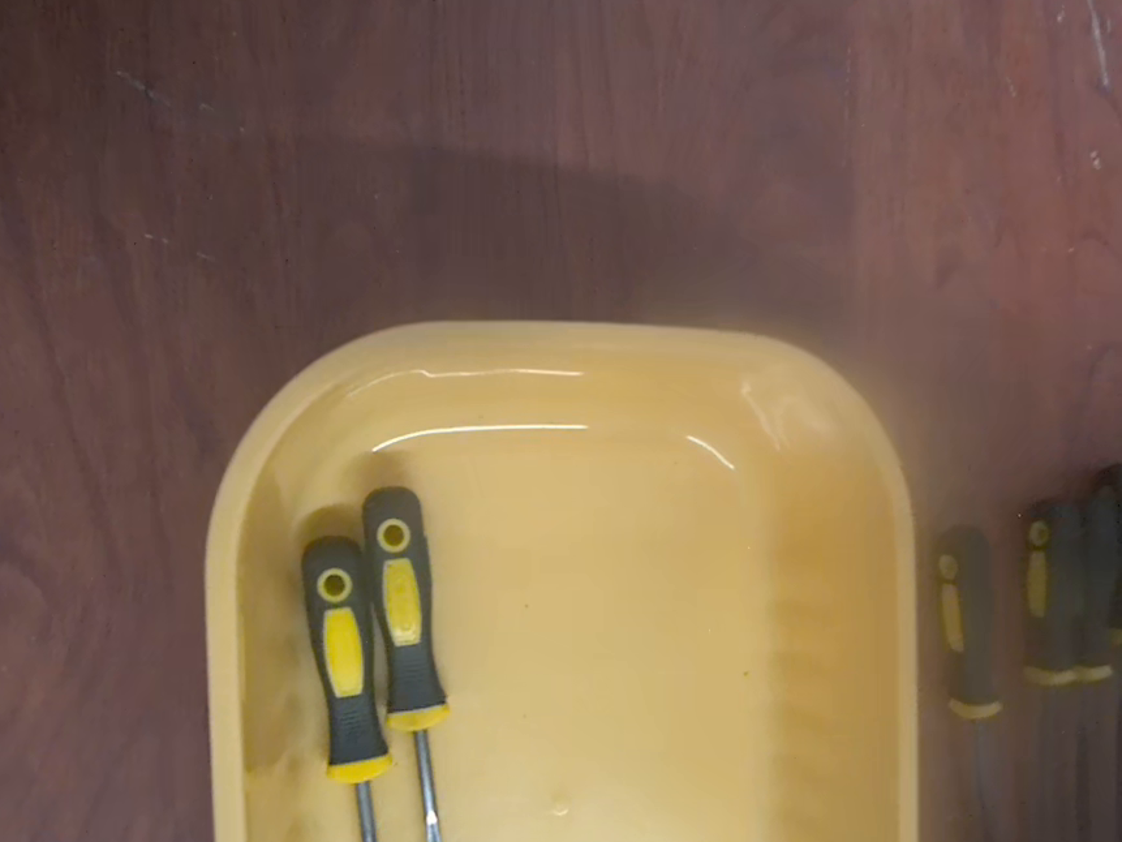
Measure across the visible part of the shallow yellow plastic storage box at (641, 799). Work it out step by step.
Actual size ≈ 16.4 cm
Edge pixels: (216, 803), (913, 797)
Apparent size = √((913 - 216)² + (803 - 797)²) = 697 px
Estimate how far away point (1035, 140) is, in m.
0.31
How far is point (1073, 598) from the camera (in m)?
0.31
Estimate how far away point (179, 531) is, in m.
0.23
